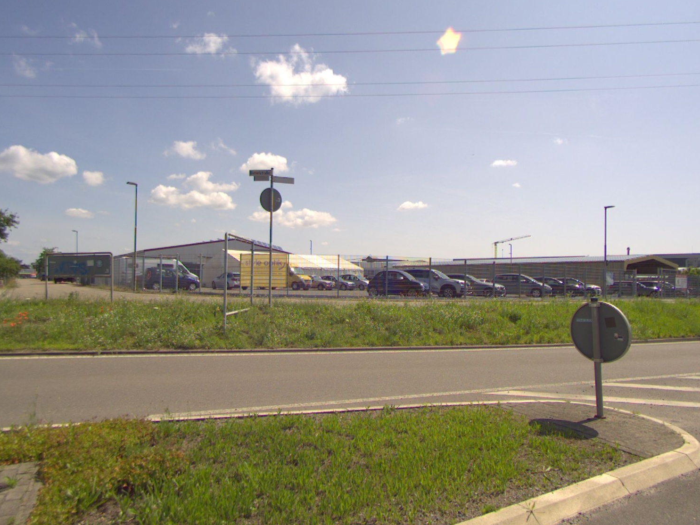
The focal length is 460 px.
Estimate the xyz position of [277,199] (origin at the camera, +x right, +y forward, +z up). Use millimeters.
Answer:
(-1873, 11862, 1566)

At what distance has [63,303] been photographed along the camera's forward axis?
37.1 feet

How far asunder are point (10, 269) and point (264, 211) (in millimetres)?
40929

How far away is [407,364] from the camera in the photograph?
7922mm

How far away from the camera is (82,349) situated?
25.7 feet

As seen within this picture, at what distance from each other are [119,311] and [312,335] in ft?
14.3

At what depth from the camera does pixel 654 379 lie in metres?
7.48

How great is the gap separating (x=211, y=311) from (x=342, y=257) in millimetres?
45208

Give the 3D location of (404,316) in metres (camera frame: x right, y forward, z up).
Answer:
(1.28, 11.24, -1.25)

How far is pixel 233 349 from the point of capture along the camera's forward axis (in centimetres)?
858

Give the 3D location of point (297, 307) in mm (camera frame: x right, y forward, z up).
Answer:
(-1319, 11479, -1084)

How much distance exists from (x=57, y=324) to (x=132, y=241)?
67.8 feet

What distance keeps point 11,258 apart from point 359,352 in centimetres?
4463

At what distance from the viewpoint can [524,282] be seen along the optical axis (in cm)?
3320

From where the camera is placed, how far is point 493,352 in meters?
9.62

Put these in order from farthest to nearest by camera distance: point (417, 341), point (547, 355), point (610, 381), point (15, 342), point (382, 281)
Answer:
point (382, 281) > point (417, 341) > point (547, 355) > point (15, 342) > point (610, 381)

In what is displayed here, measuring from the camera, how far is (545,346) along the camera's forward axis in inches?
432

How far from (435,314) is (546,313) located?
3.64 metres

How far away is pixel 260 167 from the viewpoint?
1164 cm

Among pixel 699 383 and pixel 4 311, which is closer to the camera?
pixel 699 383

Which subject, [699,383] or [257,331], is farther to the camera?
[257,331]

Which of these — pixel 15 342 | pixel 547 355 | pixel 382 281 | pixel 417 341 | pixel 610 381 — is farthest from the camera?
pixel 382 281

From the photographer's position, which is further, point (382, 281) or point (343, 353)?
point (382, 281)
